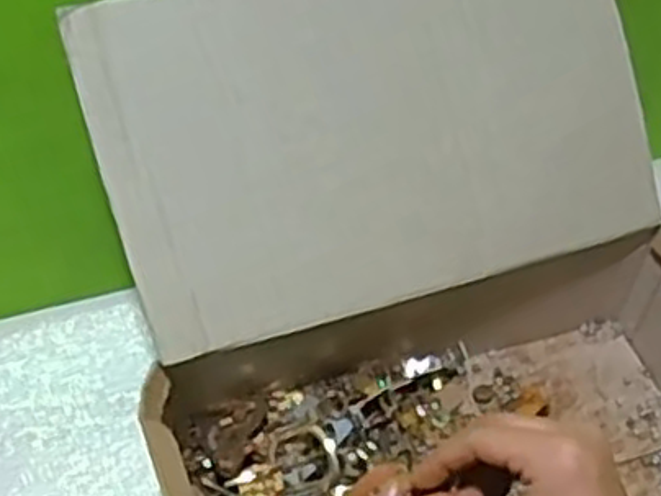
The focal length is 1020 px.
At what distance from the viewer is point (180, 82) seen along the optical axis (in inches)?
22.42

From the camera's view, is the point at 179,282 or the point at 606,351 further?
the point at 606,351

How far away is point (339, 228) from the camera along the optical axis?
1.922ft

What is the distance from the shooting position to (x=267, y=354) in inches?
23.35

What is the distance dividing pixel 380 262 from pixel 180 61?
0.153 m

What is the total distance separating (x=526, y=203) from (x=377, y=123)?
0.100 metres

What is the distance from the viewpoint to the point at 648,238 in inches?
24.98

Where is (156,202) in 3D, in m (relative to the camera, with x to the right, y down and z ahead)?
(-0.091, -0.023, 0.564)

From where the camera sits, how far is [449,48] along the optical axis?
608mm

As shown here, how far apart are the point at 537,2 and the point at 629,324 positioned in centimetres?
23.0

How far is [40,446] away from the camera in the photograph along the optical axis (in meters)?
0.652

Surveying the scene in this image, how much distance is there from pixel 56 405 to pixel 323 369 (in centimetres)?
17.9

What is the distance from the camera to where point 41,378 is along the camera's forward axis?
2.244 ft

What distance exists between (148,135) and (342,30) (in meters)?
0.126

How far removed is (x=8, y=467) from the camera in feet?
2.109

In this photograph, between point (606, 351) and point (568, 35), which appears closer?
point (568, 35)

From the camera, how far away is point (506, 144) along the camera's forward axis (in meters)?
0.607

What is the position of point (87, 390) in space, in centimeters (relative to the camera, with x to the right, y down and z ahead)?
(-15.6, 9.4, 67.6)

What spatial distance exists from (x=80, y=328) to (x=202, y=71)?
22.4 centimetres

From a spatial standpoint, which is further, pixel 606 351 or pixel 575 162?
pixel 606 351

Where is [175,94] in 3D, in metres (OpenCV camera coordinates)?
(-0.081, -0.080, 0.569)
